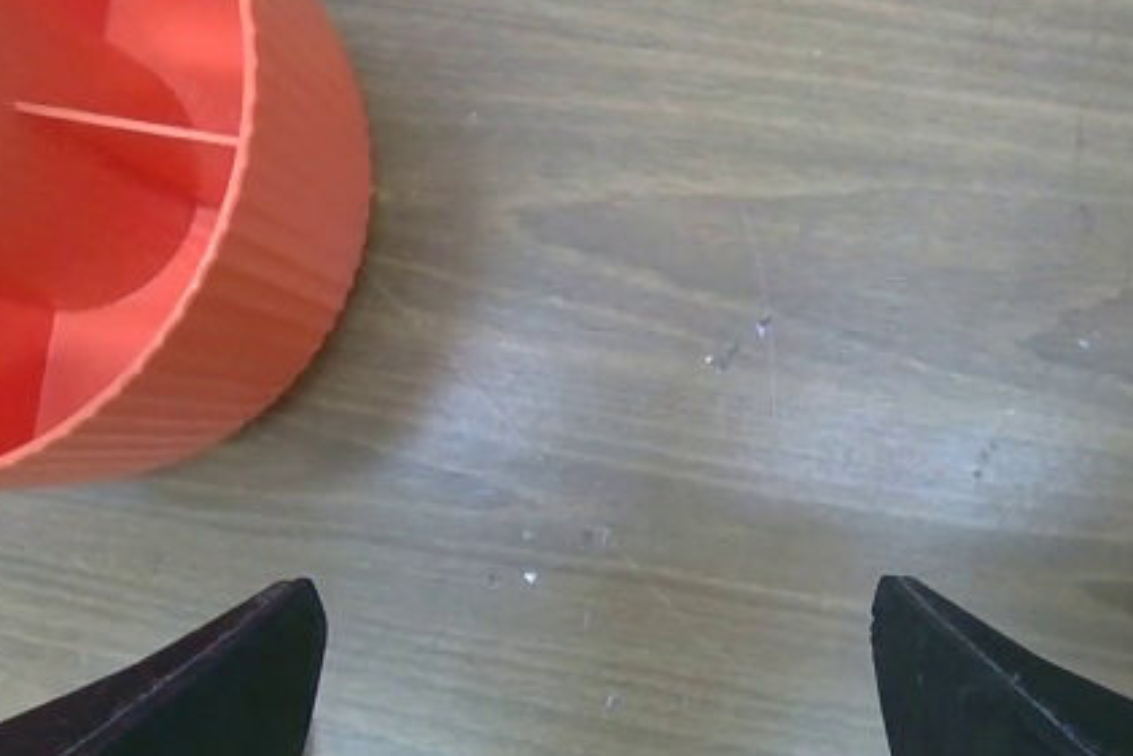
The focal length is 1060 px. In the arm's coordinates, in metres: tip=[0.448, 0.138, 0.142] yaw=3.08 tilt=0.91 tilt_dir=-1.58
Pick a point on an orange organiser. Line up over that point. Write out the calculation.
Orange organiser: pixel (68, 176)
Where the gripper would land: (643, 562)
Gap right in the image ~ -0.106 m
Gap up in the image ~ 0.080 m
Image right, in the arm's axes = (cos(yaw), sin(yaw)) = (cos(3.08), sin(3.08)) = (-0.998, 0.062)
Image up, in the arm's axes = (-sin(yaw), cos(yaw)) = (-0.062, -0.998)
Move = gap right * image right + gap up * image up = -0.106 * (-0.998, 0.062) + 0.080 * (-0.062, -0.998) = (0.101, -0.086) m
Goal = tip + move = (0.448, 0.138) + (0.101, -0.086) = (0.549, 0.052) m
Length of the move = sqrt(0.101**2 + (-0.086)**2) = 0.133 m
Lined up already (within 0.02 m)? 0.133 >= 0.02, so no
